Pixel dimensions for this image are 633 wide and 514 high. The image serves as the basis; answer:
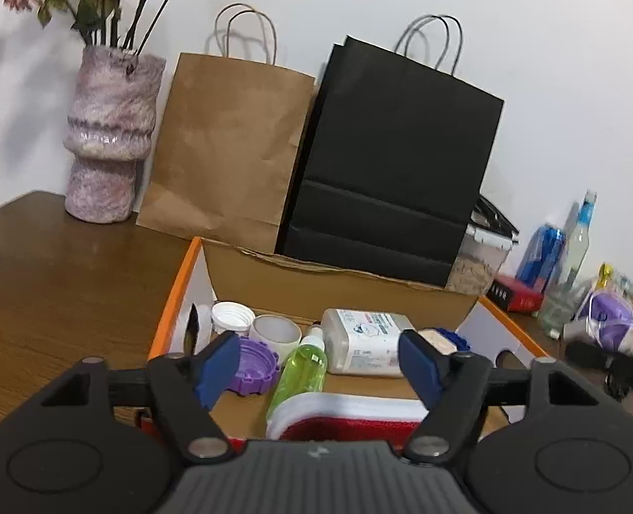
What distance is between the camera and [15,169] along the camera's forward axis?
511 millimetres

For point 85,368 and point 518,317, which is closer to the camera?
point 85,368

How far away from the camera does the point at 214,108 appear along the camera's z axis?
0.485 m

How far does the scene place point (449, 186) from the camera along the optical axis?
50.6cm

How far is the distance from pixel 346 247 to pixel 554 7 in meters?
0.640

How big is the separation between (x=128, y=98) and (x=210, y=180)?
0.163 metres

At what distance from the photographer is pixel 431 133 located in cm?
47.8

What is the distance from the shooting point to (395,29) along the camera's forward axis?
1.686 feet

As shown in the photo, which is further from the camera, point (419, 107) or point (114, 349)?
point (419, 107)

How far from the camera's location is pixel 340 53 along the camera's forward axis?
0.438 m

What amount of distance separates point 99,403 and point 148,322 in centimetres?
26.4

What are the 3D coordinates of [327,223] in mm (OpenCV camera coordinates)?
(15, -45, 506)

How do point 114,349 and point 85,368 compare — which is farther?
point 114,349

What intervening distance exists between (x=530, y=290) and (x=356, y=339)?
1.634 ft

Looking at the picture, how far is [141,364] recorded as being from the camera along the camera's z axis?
0.262m

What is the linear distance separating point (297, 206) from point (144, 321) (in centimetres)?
25.6

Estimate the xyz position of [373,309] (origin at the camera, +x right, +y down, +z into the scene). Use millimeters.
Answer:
(62, 57, 404)

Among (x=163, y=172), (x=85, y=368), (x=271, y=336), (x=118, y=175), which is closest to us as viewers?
(x=85, y=368)

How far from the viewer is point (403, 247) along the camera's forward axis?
20.89 inches

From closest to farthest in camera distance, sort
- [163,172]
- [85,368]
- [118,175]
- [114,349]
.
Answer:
[85,368]
[114,349]
[118,175]
[163,172]

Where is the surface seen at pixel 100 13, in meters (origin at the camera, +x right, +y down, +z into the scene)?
(-0.283, -0.313, 0.354)

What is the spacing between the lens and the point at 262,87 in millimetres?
480

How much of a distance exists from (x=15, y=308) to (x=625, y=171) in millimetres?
1109
